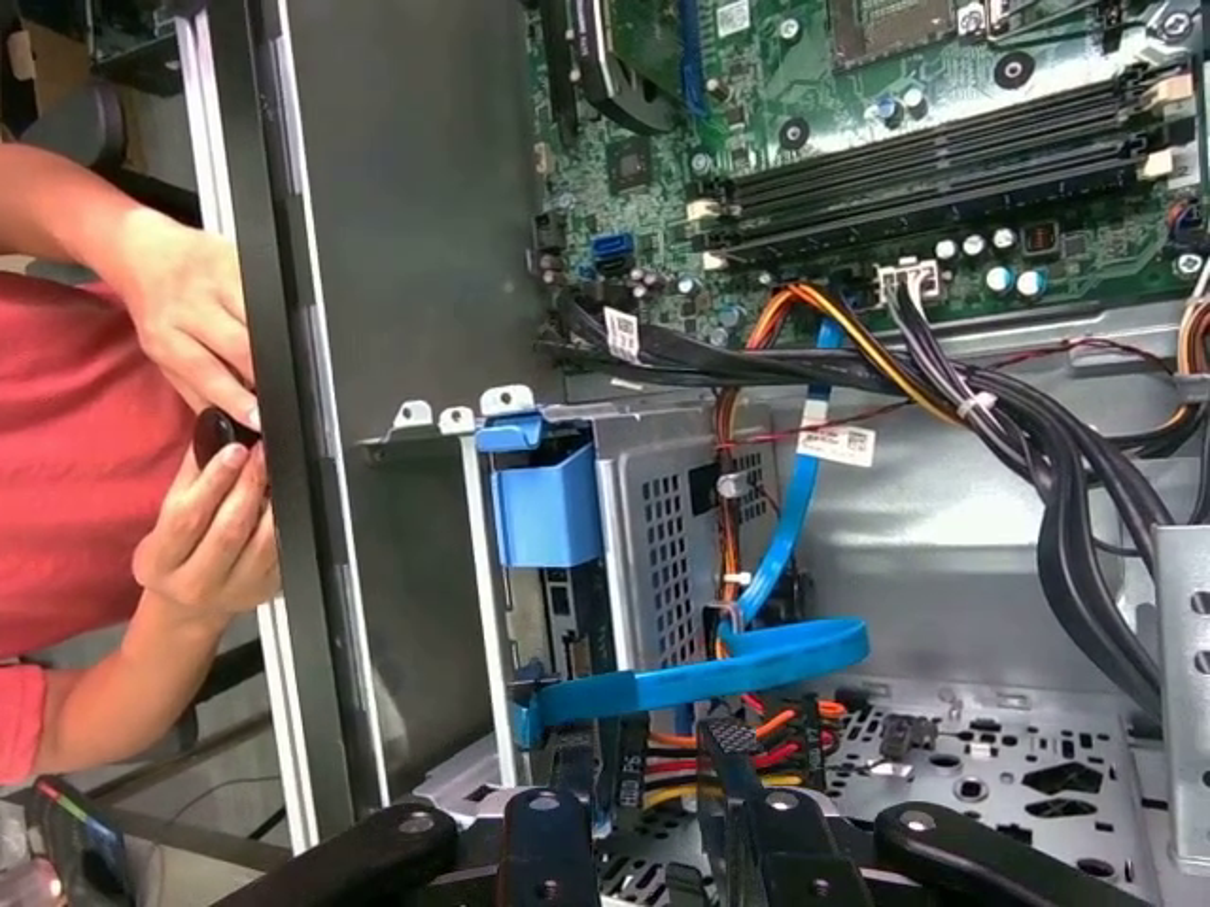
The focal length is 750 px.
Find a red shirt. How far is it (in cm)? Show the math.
Position in the image: (95, 426)
Opposite edges: (96, 290), (96, 628)
Apparent span = 628 - 290 = 338 px
Physical span: about 31.8 cm
Distance = focal length * physical span / apparent span = 750 * 31.8 / 338 = 70.6 cm
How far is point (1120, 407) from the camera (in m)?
0.26
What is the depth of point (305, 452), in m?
0.22
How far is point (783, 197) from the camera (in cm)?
28.9
